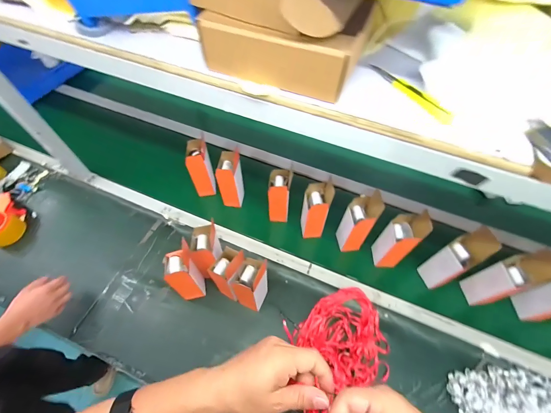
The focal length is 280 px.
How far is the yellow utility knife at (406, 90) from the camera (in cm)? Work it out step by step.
Edge pixels: (370, 64), (449, 124)
Actual span parallel to the image plane ≈ 14.3 cm
Span in pixels = sqrt((449 - 370)^2 + (124 - 64)^2) = 99 px
Distance from the camera = focal length * actual span / span in pixels = 280 * 14.3 / 99 = 40.4 cm
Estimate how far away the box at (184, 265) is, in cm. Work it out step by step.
Edge pixels: (170, 252), (193, 299)
Actual span parallel to the image plane ≈ 13.7 cm
Span in pixels = sqrt((193 - 170)^2 + (299 - 252)^2) = 52 px
Distance from the camera = focal length * actual span / span in pixels = 280 * 13.7 / 52 = 73.8 cm
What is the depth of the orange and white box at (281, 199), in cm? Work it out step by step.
Edge pixels: (282, 169), (275, 222)
Actual span parallel to the image plane ≈ 16.5 cm
Span in pixels = sqrt((282 - 275)^2 + (222 - 169)^2) = 53 px
Distance from the camera = focal length * actual span / span in pixels = 280 * 16.5 / 53 = 87.2 cm
